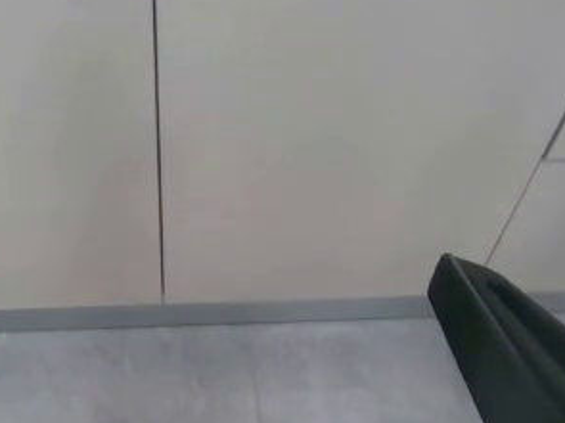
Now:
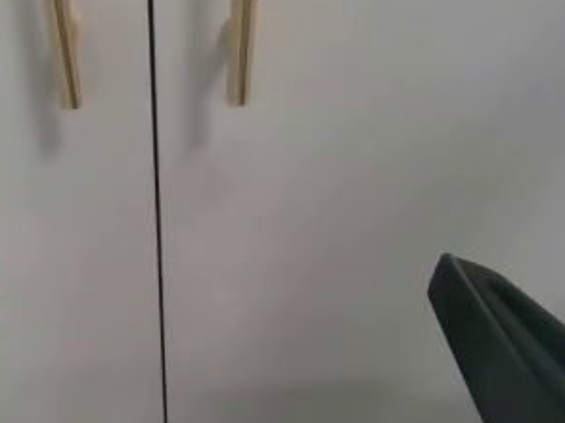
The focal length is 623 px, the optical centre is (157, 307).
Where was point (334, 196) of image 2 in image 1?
[272, 14]
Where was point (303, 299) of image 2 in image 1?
[258, 110]
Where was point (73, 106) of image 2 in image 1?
out of view
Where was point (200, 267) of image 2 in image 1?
[182, 76]
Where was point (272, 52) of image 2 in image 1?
out of view
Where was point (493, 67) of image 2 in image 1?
out of view
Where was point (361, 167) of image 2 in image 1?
out of view
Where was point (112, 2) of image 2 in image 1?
out of view
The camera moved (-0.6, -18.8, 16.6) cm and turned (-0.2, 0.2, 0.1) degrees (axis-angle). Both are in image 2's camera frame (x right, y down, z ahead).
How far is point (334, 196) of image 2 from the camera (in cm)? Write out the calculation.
Match in image 1: (272, 14)
Lens distortion: small
With the camera's turn undone = (272, 14) rotated by (0.2, -0.2, -0.1) degrees = (269, 11)
Shift in y = 11 - 196 = -185 px
Pixels from centre = 11 - 307 = -296 px
Depth = (focal length * move down - pixels from centre * move ahead) / shift = (623 * (-18.8) - (-296) * 16.6) / (-185) = (-11712.4 - (-4913.6)) / (-185) = -6798.8 / (-185) = 36.8 cm
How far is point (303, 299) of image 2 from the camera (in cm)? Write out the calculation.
Match in image 1: (258, 110)
Lens distortion: small
With the camera's turn undone = (258, 110) rotated by (0.2, -0.2, -0.1) degrees = (256, 108)
Shift in y = 108 - 299 = -191 px
Pixels from centre = 108 - 307 = -199 px
Depth = (focal length * move down - pixels from centre * move ahead) / shift = (623 * (-18.8) - (-199) * 16.6) / (-191) = (-11712.4 - (-3303.4)) / (-191) = -8409 / (-191) = 44.0 cm
